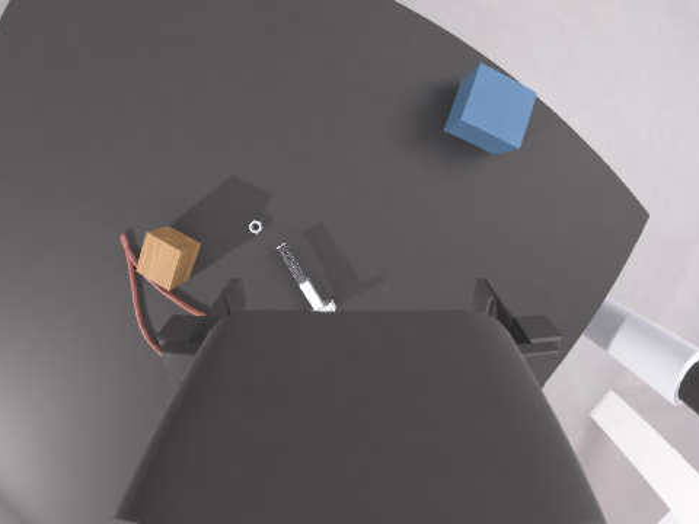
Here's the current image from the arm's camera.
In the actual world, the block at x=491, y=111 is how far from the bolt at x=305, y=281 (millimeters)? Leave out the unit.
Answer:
187
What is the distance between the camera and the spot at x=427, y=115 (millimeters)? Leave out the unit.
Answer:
246
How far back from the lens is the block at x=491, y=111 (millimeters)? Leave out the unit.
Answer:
200
